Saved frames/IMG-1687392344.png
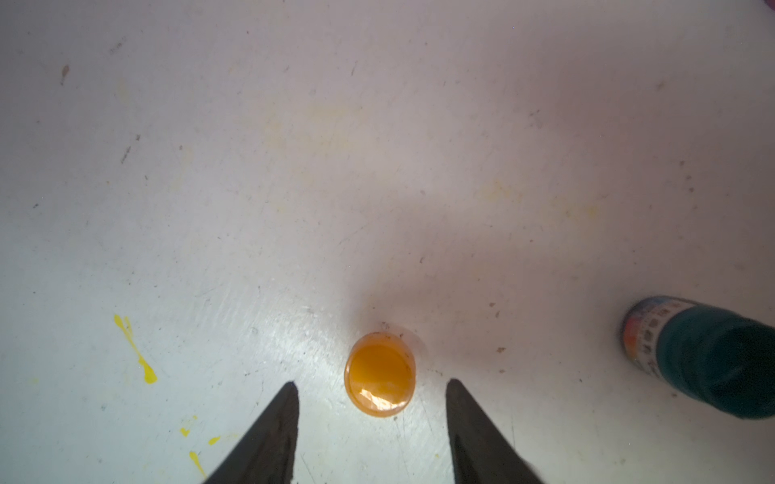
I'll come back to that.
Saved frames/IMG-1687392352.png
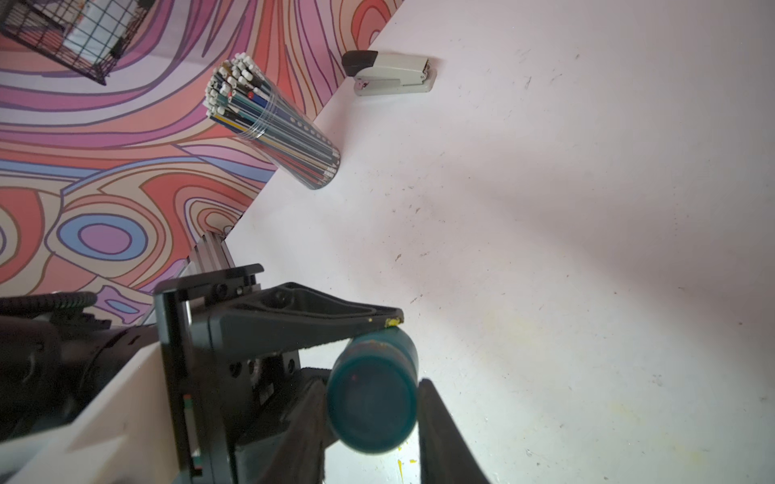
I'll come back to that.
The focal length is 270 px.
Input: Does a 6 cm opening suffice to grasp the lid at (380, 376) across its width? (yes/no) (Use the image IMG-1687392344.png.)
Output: yes
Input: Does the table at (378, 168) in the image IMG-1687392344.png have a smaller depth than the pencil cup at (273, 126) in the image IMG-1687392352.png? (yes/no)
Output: yes
